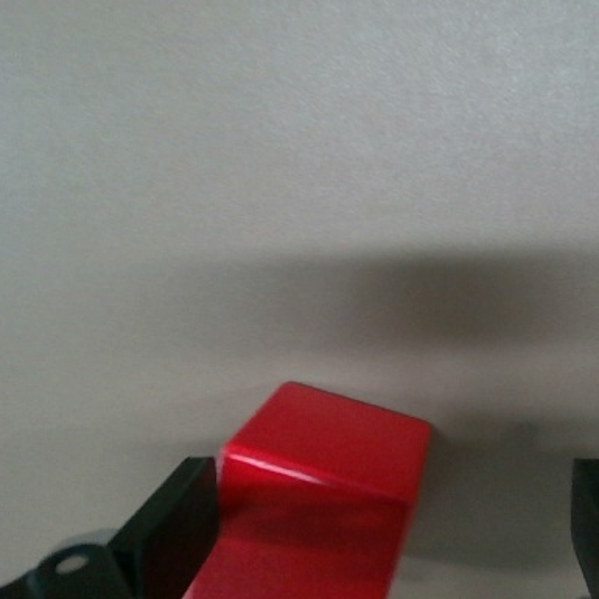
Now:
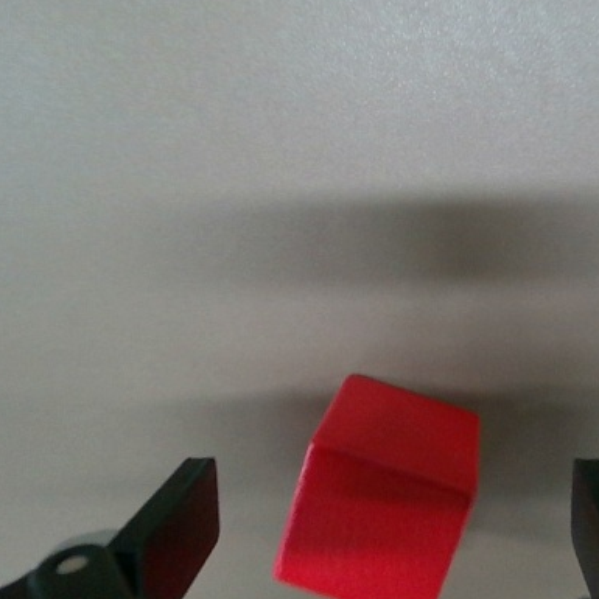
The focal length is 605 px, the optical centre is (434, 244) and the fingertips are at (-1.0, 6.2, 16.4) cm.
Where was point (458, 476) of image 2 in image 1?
[395, 485]
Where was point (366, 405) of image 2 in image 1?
[296, 410]
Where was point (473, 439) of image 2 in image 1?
[423, 446]
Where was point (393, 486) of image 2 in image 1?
[321, 495]
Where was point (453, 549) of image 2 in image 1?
[395, 559]
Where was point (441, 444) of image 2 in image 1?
[382, 450]
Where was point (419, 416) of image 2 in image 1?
[360, 422]
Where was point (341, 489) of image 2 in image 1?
[260, 500]
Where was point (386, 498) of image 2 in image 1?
[313, 510]
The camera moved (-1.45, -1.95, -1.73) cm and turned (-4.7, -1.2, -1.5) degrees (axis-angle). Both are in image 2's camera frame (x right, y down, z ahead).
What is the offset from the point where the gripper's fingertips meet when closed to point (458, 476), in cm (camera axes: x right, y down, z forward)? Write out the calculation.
In image 1: (395, 485)
Lens distortion: small
With the camera's turn undone = (395, 485) rotated by (4.7, 1.2, 1.5) degrees = (403, 428)
Disparity in x = 403 - 458 = -55 px
Pixels from centre = 403 - 434 = -31 px
Depth = (focal length · move right - pixels from centre · move ahead) / disparity = (605 · (-1.45) - (-31) · (-1.73)) / (-55) = (-877.25 - 53.63) / (-55) = -930.88 / (-55) = 16.9 cm
Right of the camera = (x - centre x) · depth / focal length = (458 - 434) · 16.9 / 605 = 0.7 cm
Down from the camera = (y - centre y) · depth / focal length = (476 - 244) · 16.9 / 605 = 6.5 cm
Offset = (right, down, depth) - fingertips = (0.7, 6.5, 16.9) - (-1.0, 6.2, 16.4) = (1.7, 0.3, 0.5) cm
Between the fingers? yes
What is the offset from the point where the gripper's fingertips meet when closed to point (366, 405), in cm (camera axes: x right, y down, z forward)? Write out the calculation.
In image 1: (296, 410)
Lens distortion: small
With the camera's turn undone = (296, 410) rotated by (4.7, 1.2, 1.5) degrees = (308, 354)
Disparity in x = 308 - 366 = -58 px
Pixels from centre = 308 - 434 = -126 px
Depth = (focal length · move right - pixels from centre · move ahead) / disparity = (605 · (-1.45) - (-126) · (-1.73)) / (-58) = (-877.25 - 217.98) / (-58) = -1095.23 / (-58) = 18.9 cm
Right of the camera = (x - centre x) · depth / focal length = (366 - 434) · 18.9 / 605 = -2.1 cm
Down from the camera = (y - centre y) · depth / focal length = (405 - 244) · 18.9 / 605 = 5.0 cm
Offset = (right, down, depth) - fingertips = (-2.1, 5.0, 18.9) - (-1.0, 6.2, 16.4) = (-1.1, -1.2, 2.5) cm
Between the fingers? no
